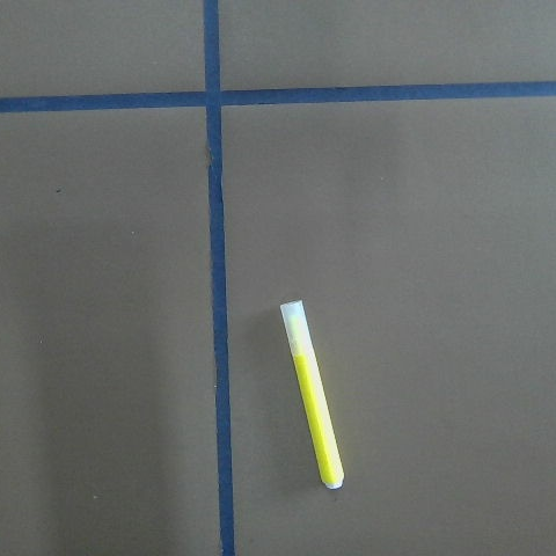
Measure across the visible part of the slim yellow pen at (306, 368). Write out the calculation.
True span ≈ 13.0 cm
Opposite edges: (291, 302), (335, 487)
Apparent span = sqrt((335 - 291)^2 + (487 - 302)^2) = 190 px
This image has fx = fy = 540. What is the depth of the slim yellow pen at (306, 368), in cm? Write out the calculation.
Distance = focal length * true span / apparent span = 540 * 13.0 / 190 = 36.9 cm
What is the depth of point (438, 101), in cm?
37.0
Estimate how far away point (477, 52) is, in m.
0.369
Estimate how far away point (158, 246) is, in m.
0.373
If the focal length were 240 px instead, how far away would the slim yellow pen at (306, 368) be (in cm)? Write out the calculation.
Distance = focal length * true span / apparent span = 240 * 13.0 / 190 = 16.4 cm
